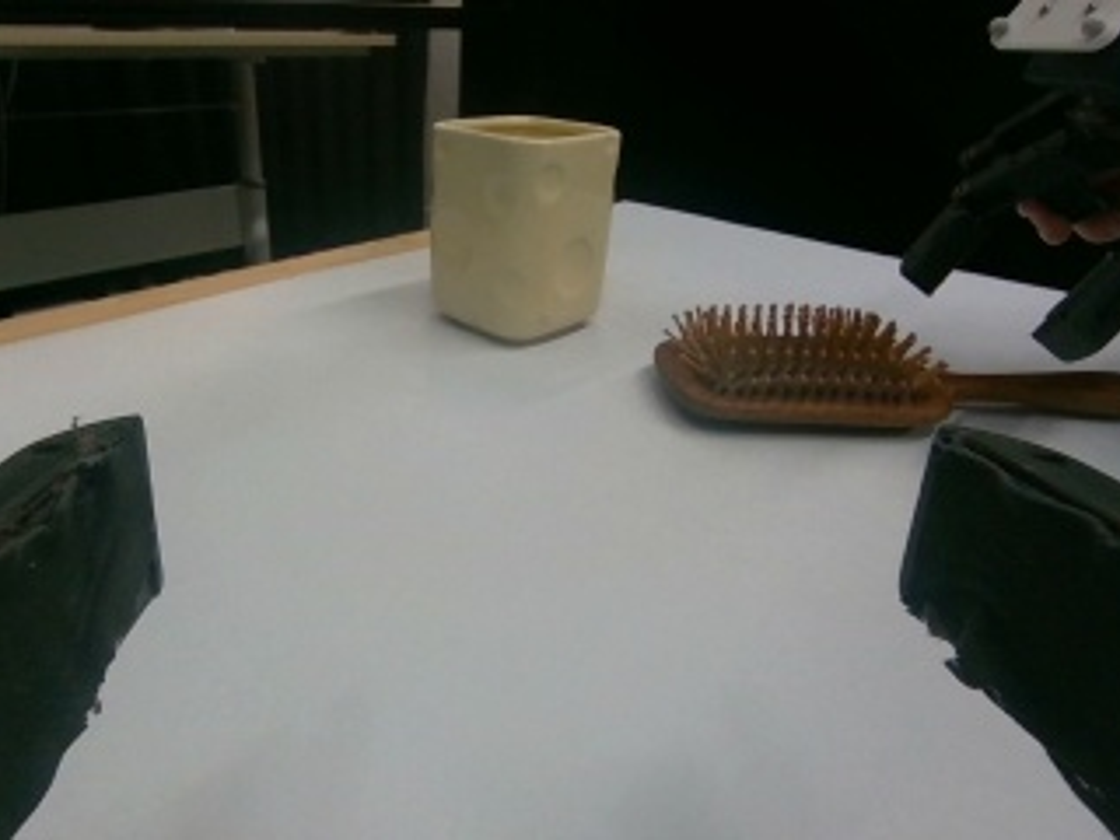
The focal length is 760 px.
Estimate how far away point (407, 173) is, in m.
2.537
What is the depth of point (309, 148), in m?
2.229
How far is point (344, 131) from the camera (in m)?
2.284
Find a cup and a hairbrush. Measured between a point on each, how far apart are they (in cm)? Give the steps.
Cup: pixel (523, 166), depth ≈ 37.1 cm
Hairbrush: pixel (796, 365), depth ≈ 35.3 cm
Gap in the image plane ≈ 16.0 cm
Depth gap = 37.1 − 35.3 = 1.8 cm
Distance = √(gap in the image plane² + depth gap²) = √(16.0² + 1.8²) = 16.1 cm
